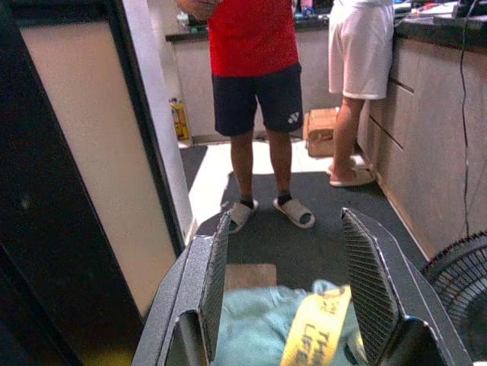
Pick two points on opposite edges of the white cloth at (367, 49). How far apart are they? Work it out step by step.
Actual size ≈ 26.6 cm
Edge pixels: (329, 49), (391, 49)
Size in pixels = 391 - 329 = 62 px
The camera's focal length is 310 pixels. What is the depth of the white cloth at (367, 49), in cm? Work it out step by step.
Distance from the camera = focal length × actual size / size in pixels = 310 × 26.6 / 62 = 133.0 cm
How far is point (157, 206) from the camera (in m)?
1.058
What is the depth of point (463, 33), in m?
0.869
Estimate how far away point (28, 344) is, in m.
0.215
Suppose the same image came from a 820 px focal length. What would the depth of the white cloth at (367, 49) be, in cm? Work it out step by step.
Distance from the camera = focal length × actual size / size in pixels = 820 × 26.6 / 62 = 351.8 cm
